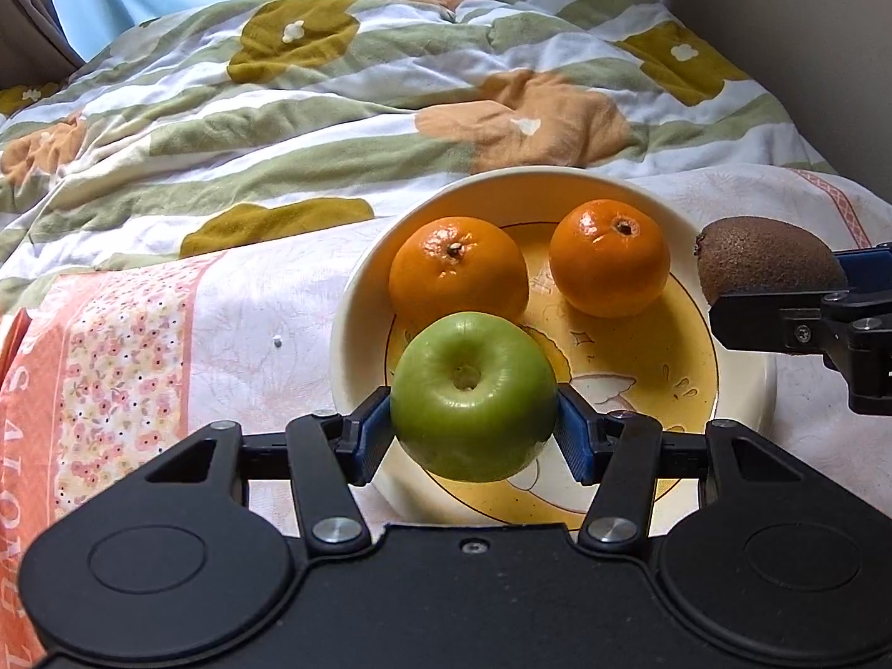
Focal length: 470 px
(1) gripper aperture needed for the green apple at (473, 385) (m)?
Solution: Best guess: 0.046 metres.
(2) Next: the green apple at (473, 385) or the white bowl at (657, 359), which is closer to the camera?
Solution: The green apple, it seems.
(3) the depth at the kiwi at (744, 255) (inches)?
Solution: Estimated at 5.2 inches.
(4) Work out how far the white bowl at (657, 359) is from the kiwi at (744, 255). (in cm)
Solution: 9.5 centimetres
